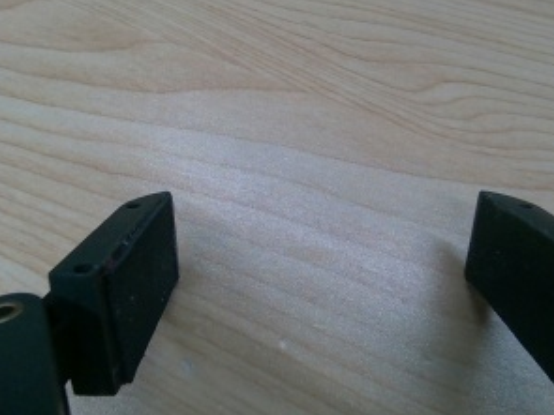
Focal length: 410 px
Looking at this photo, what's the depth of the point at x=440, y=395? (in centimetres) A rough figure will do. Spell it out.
Nine centimetres.

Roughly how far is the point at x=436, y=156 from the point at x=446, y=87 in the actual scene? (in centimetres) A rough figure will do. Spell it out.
Three centimetres.

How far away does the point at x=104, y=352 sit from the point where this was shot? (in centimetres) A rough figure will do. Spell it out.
Six centimetres.

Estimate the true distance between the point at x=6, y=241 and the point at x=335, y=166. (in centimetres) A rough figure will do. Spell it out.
Nine centimetres.

